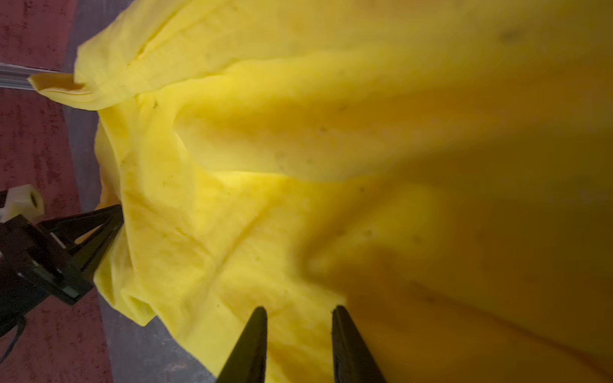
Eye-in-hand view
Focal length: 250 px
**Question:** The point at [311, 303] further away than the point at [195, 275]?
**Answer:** no

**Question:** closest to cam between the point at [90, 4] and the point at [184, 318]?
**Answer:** the point at [184, 318]

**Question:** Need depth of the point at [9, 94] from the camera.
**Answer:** 20.9 inches

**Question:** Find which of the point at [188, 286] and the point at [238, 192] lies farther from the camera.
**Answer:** the point at [188, 286]

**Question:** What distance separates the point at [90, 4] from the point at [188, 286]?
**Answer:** 16.6 inches

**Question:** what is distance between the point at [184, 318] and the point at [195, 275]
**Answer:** 1.2 inches

